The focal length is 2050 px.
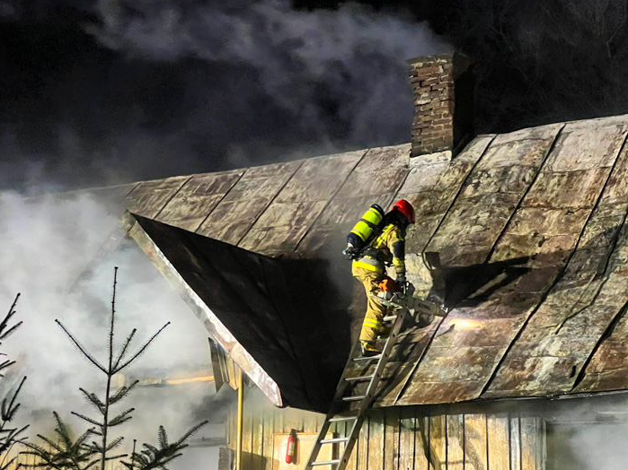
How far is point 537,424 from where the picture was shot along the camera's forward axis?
17.3 metres

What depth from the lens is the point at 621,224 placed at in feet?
65.4

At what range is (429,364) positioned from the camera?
18.5 meters

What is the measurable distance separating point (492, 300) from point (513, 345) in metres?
1.60

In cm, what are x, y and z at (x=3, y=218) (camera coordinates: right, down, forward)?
(-443, -24, 2917)

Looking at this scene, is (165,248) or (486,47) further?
(486,47)

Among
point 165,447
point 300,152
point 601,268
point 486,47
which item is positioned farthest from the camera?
point 300,152

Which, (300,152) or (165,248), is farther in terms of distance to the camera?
(300,152)

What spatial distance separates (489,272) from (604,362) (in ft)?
12.6

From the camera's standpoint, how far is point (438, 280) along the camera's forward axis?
19983 millimetres

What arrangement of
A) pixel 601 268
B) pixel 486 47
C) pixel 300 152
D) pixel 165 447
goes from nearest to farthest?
pixel 165 447 → pixel 601 268 → pixel 486 47 → pixel 300 152

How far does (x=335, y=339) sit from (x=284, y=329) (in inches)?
21.0

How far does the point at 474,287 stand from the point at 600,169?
277 centimetres

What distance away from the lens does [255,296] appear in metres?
21.2

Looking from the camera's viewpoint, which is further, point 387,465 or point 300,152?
point 300,152

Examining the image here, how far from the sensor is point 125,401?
22506 mm

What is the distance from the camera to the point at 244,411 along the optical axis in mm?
21069

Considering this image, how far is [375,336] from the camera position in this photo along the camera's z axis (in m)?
19.5

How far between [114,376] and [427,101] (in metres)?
5.92

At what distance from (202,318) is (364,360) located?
1.57m

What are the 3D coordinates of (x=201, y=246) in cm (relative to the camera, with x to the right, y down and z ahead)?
(-118, 12, 2144)

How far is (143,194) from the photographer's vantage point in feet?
96.2

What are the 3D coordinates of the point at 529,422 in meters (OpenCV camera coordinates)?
(1.82, 1.59, 17.33)
